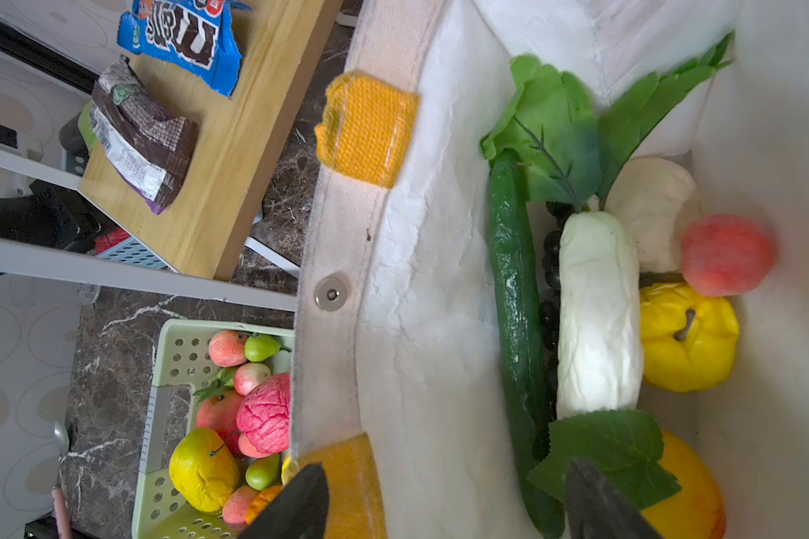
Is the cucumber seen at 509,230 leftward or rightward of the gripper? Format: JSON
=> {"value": "right"}
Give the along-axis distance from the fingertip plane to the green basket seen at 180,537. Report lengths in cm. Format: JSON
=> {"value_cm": 13.3}
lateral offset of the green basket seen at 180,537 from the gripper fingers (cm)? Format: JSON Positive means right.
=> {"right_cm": -26.3}
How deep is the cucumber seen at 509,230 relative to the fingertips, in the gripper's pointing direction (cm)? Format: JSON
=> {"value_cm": 12.7}
